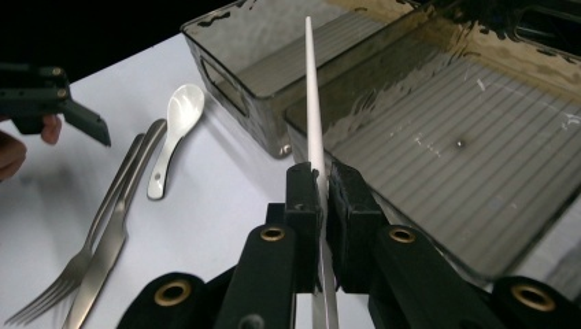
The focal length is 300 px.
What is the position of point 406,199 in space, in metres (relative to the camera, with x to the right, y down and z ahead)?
(0.093, 0.027, 0.236)

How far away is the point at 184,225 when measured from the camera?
25.1 centimetres

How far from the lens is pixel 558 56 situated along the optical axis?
0.897ft

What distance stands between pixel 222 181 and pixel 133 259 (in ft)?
0.313

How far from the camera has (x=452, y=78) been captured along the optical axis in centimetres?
31.1

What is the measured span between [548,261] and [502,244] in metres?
0.025

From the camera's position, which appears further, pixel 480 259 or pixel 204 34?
pixel 204 34

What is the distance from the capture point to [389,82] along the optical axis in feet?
0.919

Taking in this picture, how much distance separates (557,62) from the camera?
27.5 centimetres

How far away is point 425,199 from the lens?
0.767ft

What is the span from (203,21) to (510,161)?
314mm

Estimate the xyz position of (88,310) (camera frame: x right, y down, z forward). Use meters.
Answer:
(-0.149, 0.108, 0.219)

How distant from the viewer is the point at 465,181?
236mm

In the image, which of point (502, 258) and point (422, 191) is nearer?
point (502, 258)

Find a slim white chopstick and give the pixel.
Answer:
[311,103]

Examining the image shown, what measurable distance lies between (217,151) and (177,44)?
0.756ft

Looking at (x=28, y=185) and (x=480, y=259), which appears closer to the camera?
(x=480, y=259)

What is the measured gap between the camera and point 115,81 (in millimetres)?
398
